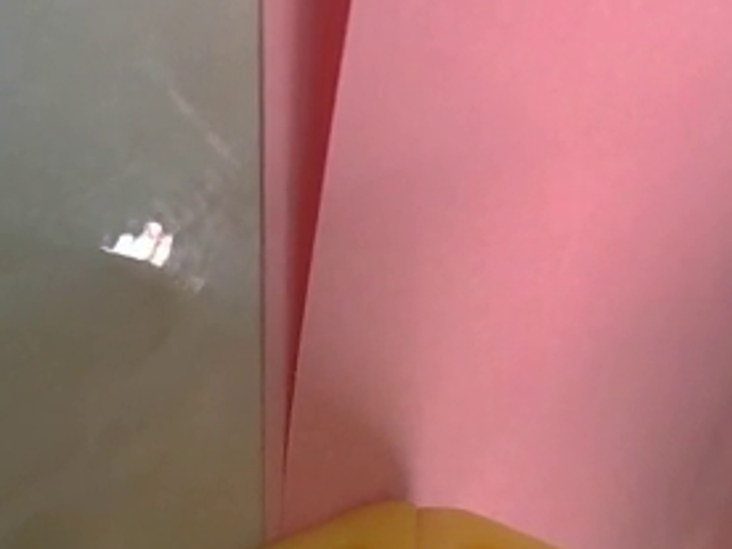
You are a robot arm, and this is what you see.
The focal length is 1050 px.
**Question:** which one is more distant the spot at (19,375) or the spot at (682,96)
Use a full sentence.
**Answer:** Out of the spot at (19,375) and the spot at (682,96), the one further from the camera is the spot at (682,96).

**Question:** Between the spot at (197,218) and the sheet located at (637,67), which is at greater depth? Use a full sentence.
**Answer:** Of the spot at (197,218) and the sheet located at (637,67), the one sitting further away is the sheet located at (637,67).

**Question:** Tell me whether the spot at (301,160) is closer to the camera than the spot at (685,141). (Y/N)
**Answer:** Y.

